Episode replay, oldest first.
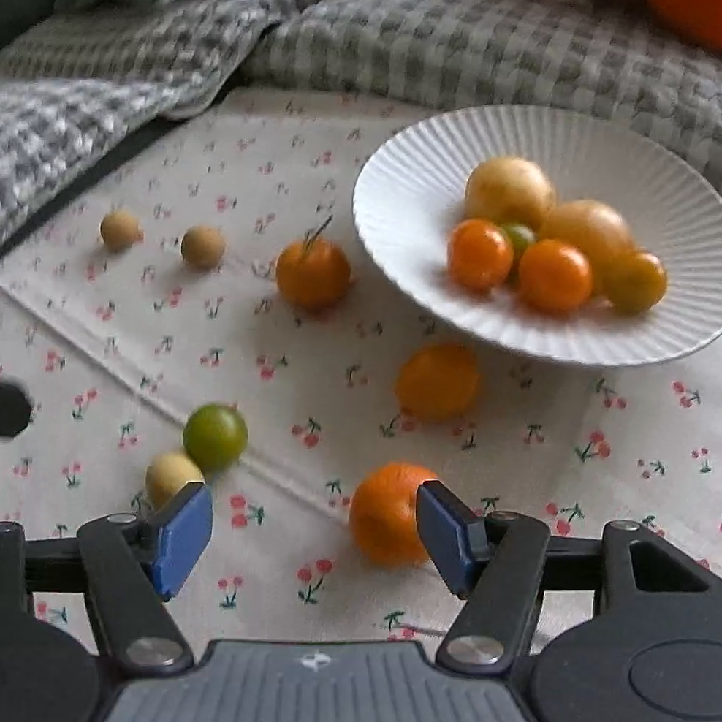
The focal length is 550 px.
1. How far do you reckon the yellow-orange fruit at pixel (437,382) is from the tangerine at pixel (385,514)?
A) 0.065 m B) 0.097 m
A
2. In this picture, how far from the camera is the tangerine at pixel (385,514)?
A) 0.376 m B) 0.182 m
B
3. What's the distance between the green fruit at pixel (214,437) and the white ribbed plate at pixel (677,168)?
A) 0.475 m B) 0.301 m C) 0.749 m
B
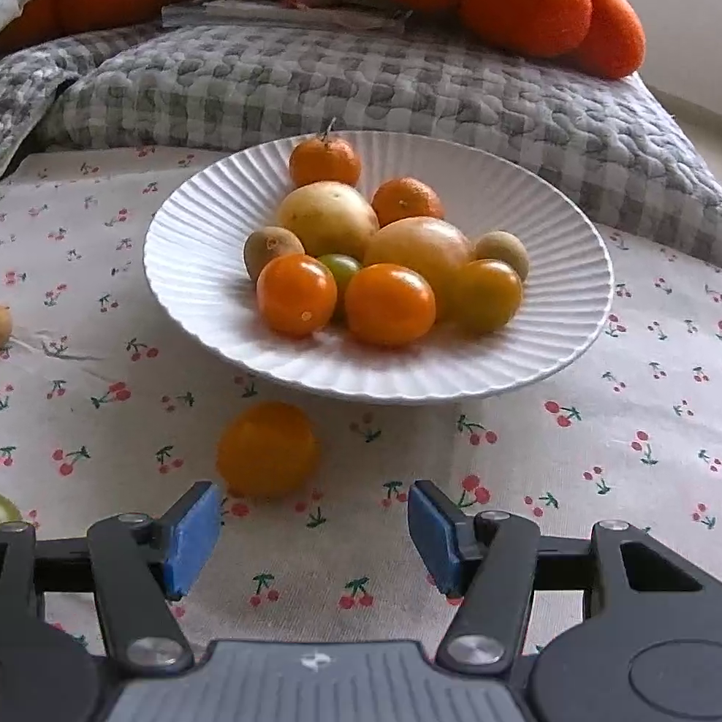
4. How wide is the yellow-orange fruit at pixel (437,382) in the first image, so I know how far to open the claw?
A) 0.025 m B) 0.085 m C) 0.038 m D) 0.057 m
C
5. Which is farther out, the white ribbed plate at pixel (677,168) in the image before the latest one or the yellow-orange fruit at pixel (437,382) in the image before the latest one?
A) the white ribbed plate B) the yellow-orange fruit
A
